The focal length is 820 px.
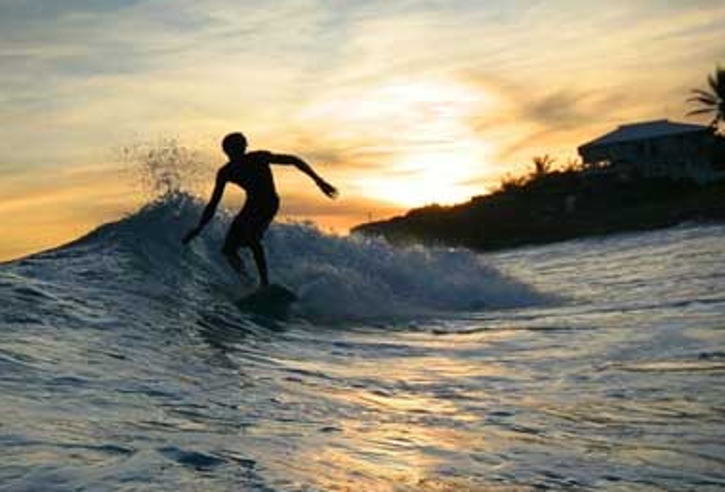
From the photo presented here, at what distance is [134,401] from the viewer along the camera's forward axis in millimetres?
4168

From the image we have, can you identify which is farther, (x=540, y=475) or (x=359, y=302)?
(x=359, y=302)

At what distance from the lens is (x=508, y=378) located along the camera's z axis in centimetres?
531

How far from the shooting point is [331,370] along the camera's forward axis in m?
6.07

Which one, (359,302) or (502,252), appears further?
(502,252)

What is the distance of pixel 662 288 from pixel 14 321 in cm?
751

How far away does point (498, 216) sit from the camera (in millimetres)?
43317

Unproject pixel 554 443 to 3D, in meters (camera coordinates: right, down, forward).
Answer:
(0.78, 0.81, 3.36)

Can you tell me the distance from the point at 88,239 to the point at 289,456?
11.2 metres

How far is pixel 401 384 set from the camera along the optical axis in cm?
533

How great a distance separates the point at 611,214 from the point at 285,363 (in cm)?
3371

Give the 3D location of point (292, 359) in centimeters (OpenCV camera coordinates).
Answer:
(-58, 94, 670)

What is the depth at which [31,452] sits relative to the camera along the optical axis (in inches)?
115

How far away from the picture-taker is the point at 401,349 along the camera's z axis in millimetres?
7416

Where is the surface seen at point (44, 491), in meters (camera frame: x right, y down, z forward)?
(-0.99, 0.77, 2.47)

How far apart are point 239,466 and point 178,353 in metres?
3.67

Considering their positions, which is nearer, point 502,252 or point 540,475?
point 540,475

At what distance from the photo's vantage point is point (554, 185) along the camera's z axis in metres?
45.3

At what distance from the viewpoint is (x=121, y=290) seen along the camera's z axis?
9.48 metres

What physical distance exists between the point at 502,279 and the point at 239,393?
29.9 feet

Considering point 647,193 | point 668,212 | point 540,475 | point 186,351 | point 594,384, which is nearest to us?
point 540,475

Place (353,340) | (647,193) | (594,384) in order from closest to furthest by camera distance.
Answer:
1. (594,384)
2. (353,340)
3. (647,193)

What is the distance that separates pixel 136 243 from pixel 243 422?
365 inches
